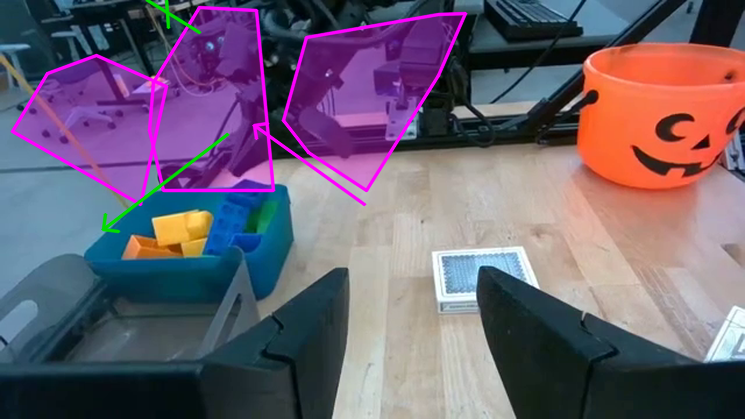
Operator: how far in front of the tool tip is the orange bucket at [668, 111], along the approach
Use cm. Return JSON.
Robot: {"value_cm": 29.6}
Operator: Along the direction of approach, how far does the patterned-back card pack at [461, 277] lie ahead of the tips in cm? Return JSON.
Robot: {"value_cm": 21.5}
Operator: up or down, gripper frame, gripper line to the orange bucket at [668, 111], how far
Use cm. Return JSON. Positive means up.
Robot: {"up_cm": 2.4}
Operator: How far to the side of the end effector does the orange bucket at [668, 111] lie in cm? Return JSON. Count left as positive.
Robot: {"left_cm": -28.7}
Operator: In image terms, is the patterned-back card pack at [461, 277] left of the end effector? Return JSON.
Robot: {"value": false}
